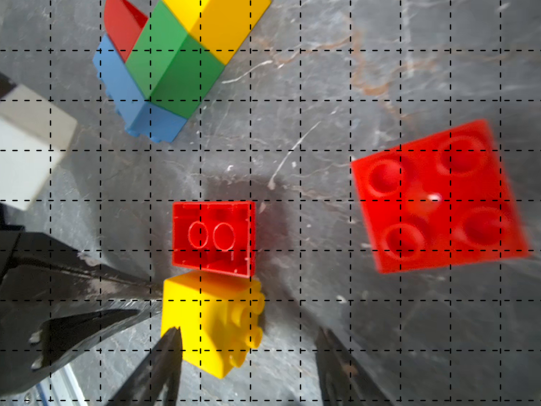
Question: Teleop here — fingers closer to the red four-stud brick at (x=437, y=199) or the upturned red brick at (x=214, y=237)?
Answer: upturned red brick

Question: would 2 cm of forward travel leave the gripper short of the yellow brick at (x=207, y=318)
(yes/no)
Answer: no

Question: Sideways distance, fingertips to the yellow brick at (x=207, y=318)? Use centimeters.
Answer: left by 2.0

